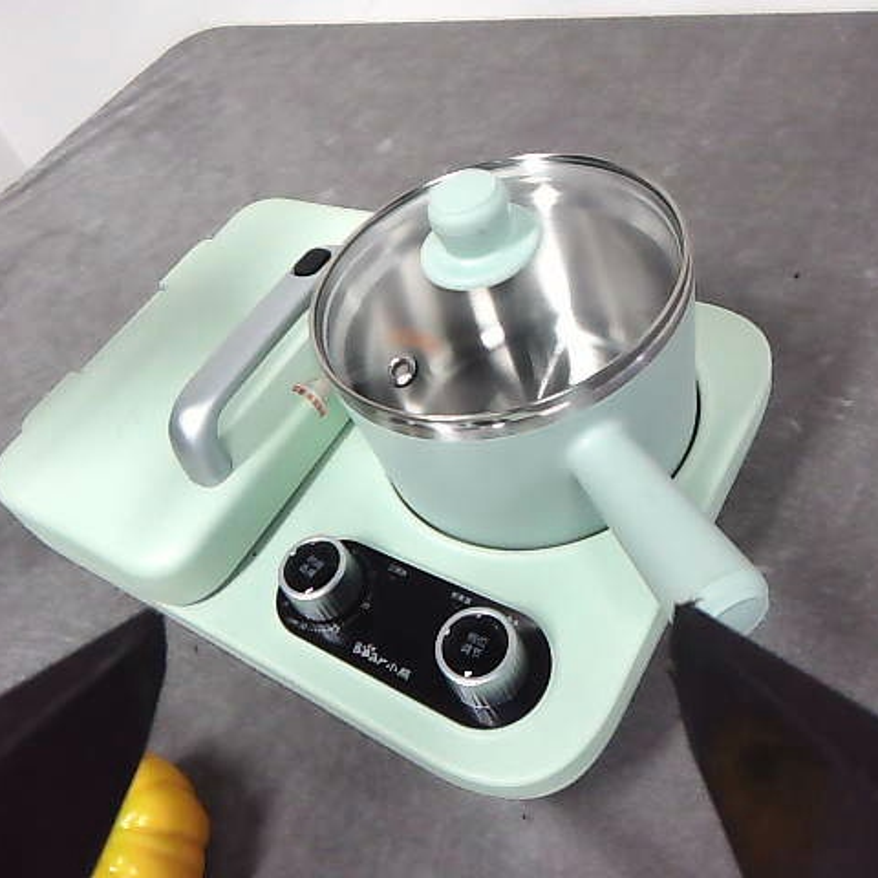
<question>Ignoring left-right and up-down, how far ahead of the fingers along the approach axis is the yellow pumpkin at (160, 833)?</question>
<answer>Still 152 mm.</answer>
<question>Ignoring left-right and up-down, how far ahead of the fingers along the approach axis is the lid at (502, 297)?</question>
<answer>Still 209 mm.</answer>
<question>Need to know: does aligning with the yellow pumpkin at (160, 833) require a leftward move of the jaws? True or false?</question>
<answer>True</answer>
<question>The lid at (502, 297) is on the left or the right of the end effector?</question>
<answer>Looks like right.</answer>
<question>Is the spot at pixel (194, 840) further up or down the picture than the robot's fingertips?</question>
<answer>In the picture, the spot at pixel (194, 840) appears further down.</answer>
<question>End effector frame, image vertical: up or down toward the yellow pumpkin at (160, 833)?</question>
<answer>In the picture, down.</answer>
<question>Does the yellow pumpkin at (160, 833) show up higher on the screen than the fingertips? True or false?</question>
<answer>False.</answer>
